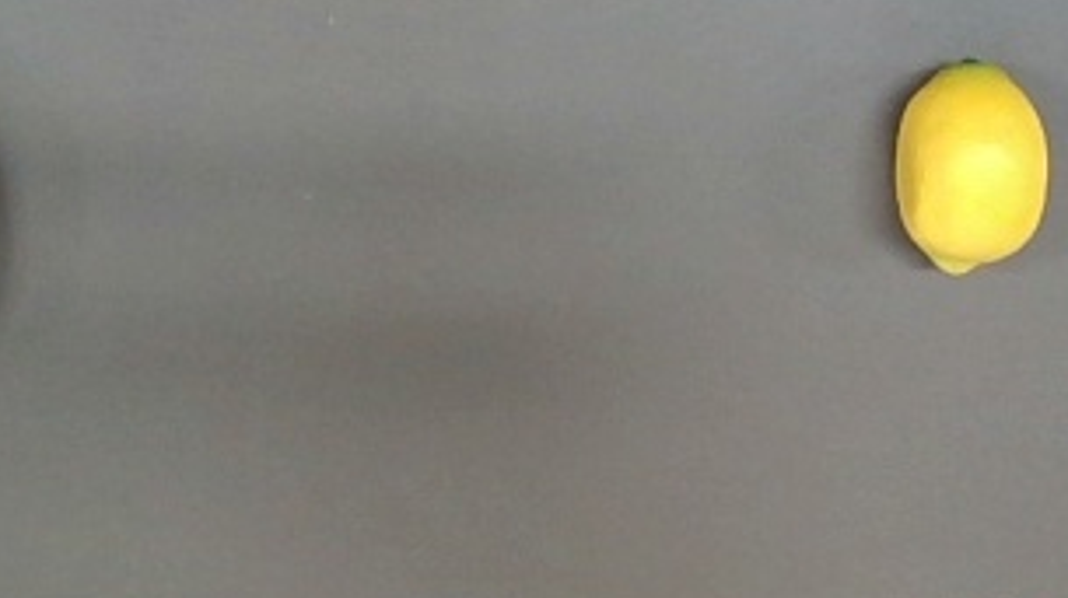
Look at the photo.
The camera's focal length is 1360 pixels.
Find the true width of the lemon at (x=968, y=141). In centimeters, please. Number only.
6.0
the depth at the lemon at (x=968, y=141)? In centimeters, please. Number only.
55.7
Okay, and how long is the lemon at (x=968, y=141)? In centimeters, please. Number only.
8.5
